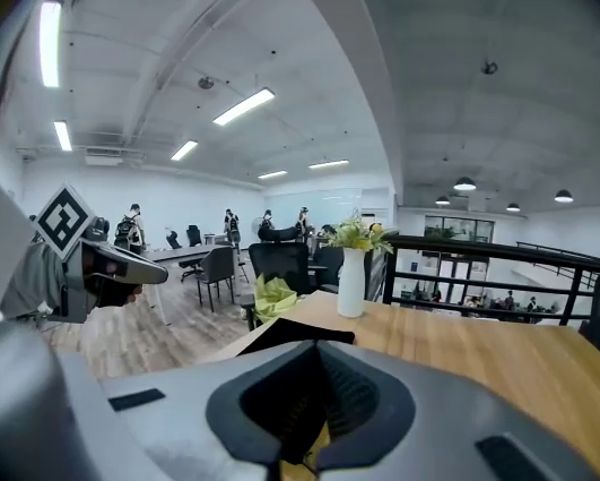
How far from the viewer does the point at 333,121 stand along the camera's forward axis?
3.69 metres

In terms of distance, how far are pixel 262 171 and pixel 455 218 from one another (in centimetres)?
768.7

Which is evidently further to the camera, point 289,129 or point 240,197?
point 240,197

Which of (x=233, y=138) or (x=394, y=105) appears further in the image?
(x=233, y=138)

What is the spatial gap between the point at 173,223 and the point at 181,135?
7.853 feet

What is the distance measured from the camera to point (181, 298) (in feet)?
7.55

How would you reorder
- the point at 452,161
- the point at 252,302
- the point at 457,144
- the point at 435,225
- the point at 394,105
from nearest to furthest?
the point at 252,302 < the point at 394,105 < the point at 457,144 < the point at 452,161 < the point at 435,225

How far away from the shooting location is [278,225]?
624.4 cm

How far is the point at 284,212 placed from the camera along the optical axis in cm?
619.3

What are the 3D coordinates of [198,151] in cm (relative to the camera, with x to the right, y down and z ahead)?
(-312.1, -274.5, 464.9)

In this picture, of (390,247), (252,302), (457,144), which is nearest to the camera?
(390,247)

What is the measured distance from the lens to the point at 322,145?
4.92m

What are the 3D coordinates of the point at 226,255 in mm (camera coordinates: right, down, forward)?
(-901, 169, 2030)

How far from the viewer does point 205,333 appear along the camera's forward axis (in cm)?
150.6

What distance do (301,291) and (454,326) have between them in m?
1.11

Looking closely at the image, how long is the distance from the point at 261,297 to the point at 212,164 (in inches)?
219.18

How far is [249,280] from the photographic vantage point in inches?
127.36

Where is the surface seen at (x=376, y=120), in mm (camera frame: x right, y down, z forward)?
(734, -1225, 1442)

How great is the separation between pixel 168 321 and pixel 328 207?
5081 mm

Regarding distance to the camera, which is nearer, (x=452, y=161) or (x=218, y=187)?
(x=452, y=161)

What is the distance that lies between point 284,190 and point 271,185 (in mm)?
615

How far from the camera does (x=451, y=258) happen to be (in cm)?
482.8

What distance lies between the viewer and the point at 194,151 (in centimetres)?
459.8
